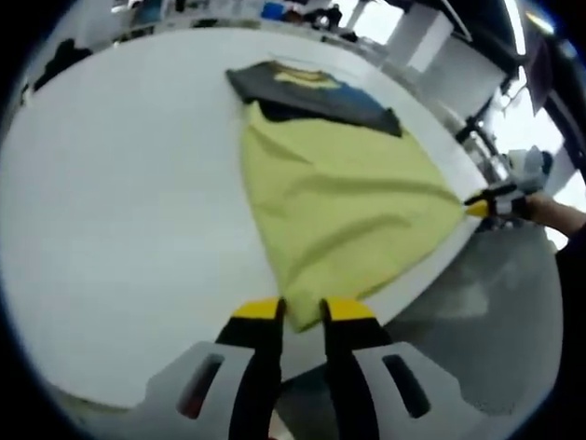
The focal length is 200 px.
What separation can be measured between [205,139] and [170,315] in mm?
161

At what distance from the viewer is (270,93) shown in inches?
9.10

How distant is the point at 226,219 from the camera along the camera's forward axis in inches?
5.58

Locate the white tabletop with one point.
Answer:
(116, 184)

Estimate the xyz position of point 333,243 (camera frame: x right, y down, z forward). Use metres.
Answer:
(0.031, 0.019, 0.153)

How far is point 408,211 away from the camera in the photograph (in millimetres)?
208

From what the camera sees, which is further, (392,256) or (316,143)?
(316,143)

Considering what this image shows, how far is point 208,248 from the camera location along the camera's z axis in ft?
0.415

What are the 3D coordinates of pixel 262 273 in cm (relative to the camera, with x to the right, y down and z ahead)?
(-2.1, 3.6, 13.0)

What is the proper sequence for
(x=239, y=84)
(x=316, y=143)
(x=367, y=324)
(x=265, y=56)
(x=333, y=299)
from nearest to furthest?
1. (x=367, y=324)
2. (x=333, y=299)
3. (x=316, y=143)
4. (x=239, y=84)
5. (x=265, y=56)

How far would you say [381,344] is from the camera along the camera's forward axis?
62mm

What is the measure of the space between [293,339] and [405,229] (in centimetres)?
16.1

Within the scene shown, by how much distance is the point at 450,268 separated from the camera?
197 mm

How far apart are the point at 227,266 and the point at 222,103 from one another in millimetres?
206

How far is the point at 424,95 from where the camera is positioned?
3197mm

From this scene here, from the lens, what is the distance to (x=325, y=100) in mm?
283

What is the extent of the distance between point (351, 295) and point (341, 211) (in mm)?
73

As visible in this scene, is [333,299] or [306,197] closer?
[333,299]

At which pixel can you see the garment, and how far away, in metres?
(339, 202), 0.177 metres
